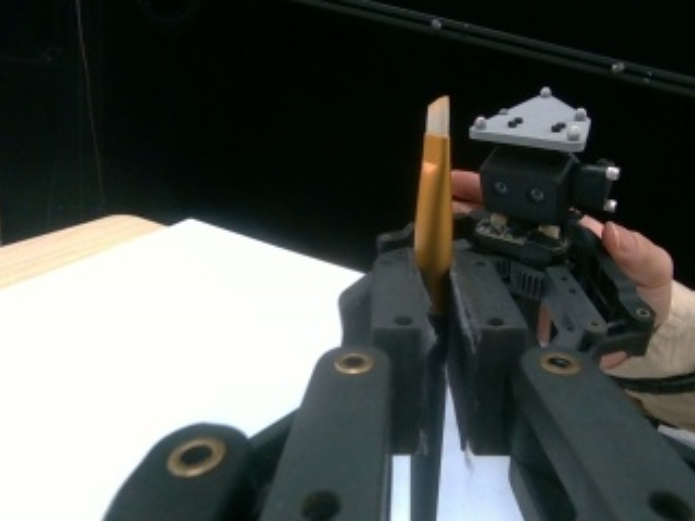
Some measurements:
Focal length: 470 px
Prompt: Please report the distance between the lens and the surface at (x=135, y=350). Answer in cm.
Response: 36.4 centimetres

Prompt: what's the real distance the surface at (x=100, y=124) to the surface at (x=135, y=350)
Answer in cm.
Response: 120.9 centimetres

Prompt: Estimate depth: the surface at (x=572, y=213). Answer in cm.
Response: 22.9 centimetres

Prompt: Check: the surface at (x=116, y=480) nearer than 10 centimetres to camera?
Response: Nope

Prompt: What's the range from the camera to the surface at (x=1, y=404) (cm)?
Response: 29.6 centimetres

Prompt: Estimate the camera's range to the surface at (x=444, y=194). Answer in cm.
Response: 9.6 centimetres

